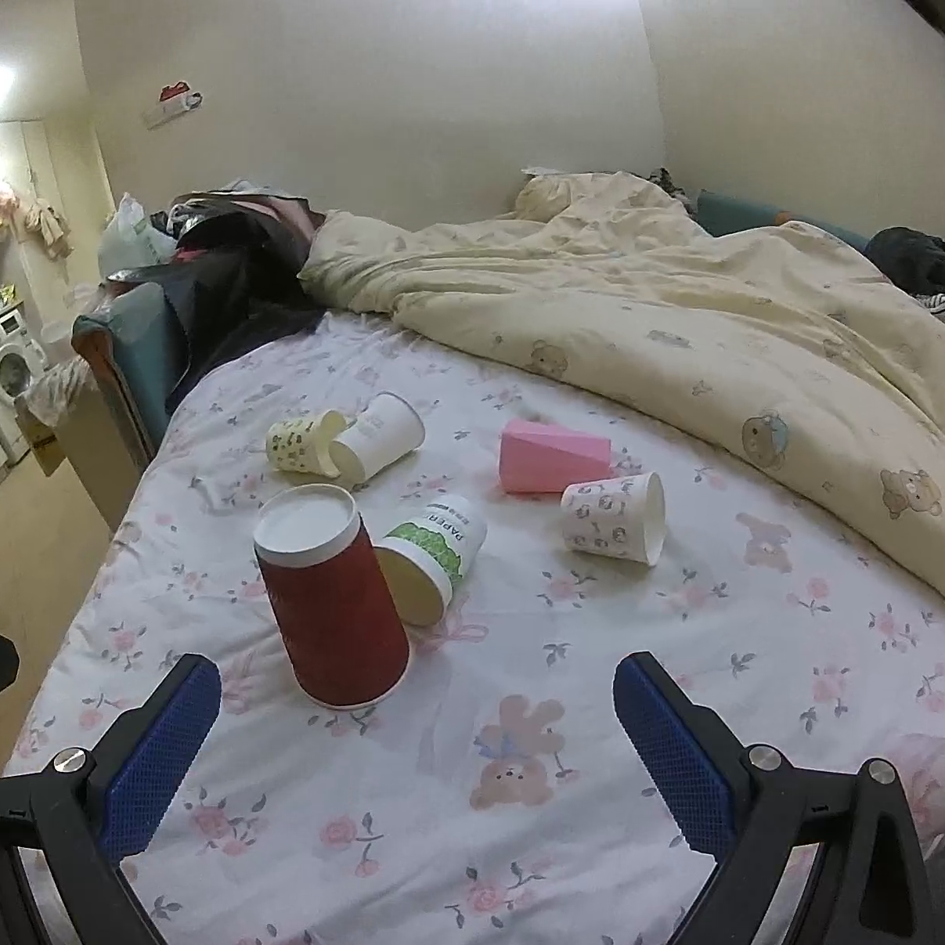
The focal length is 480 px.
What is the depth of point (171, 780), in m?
0.081
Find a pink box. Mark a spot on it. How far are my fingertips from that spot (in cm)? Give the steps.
Where the fingertips would meet: pixel (420, 653), depth ≈ 12.9 cm
Pink box: pixel (542, 457), depth ≈ 40.8 cm
Forward = object depth − fingertip depth = 40.8 − 12.9 = 27.9 cm
Right of the fingertips ≈ 10.9 cm
Down from the fingertips ≈ -9.2 cm
Total distance = √(forward² + right² + down²) = √(27.9² + 10.9² + (-9.2)²) = 31.3 cm
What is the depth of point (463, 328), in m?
0.668
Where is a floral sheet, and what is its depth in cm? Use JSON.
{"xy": [329, 860], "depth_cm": 21.2}
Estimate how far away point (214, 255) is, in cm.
88.4
